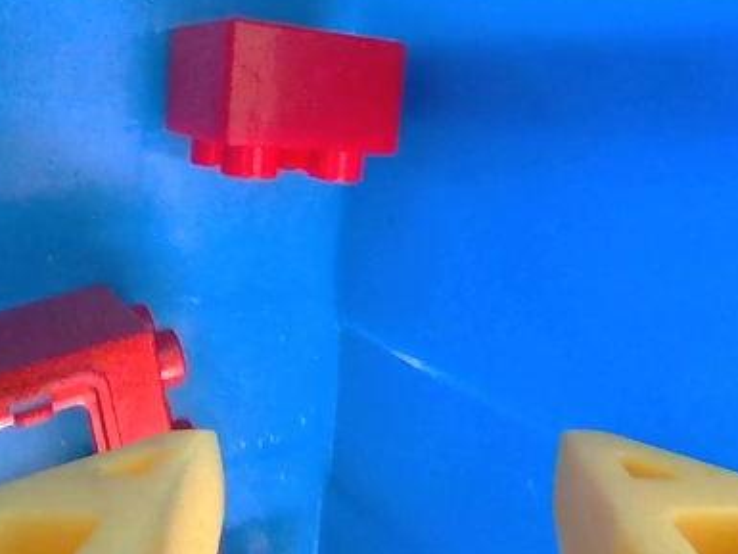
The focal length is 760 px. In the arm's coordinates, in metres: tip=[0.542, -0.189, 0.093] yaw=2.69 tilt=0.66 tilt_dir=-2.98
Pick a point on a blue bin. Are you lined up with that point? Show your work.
Blue bin: pixel (637, 16)
Where the gripper would land, going straight down: (215, 347)
Error right in the picture ≈ 0.032 m
Error up in the picture ≈ 0.056 m
Picture right, in the arm's axes = (cos(yaw), sin(yaw)) = (cos(2.69), sin(2.69)) = (-0.900, 0.436)
Picture up, in the arm's axes = (-sin(yaw), cos(yaw)) = (-0.436, -0.900)
Move = error right × picture right + error up × picture up = 0.032 × (-0.900, 0.436) + 0.056 × (-0.436, -0.900) = (-0.053, -0.036) m
New position = tip + move = (0.542, -0.189) + (-0.053, -0.036) = (0.489, -0.225) m
Length of the move = √((-0.053)² + (-0.036)²) = 0.064 m
Lined up (within 0.02 m)? 0.064 ≥ 0.02, so no
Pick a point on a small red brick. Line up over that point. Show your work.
Small red brick: pixel (286, 96)
Where the gripper would land, going straight down: (215, 347)
Error right in the picture ≈ 0.002 m
Error up in the picture ≈ 0.046 m
Picture right, in the arm's axes = (cos(yaw), sin(yaw)) = (cos(2.69), sin(2.69)) = (-0.900, 0.436)
Picture up, in the arm's axes = (-sin(yaw), cos(yaw)) = (-0.436, -0.900)
Move = error right × picture right + error up × picture up = 0.002 × (-0.900, 0.436) + 0.046 × (-0.436, -0.900) = (-0.022, -0.041) m
New position = tip + move = (0.542, -0.189) + (-0.022, -0.041) = (0.520, -0.230) m
Length of the move = √((-0.022)² + (-0.041)²) = 0.047 m
Lined up before the move (within 0.02 m)? 0.047 ≥ 0.02, so no
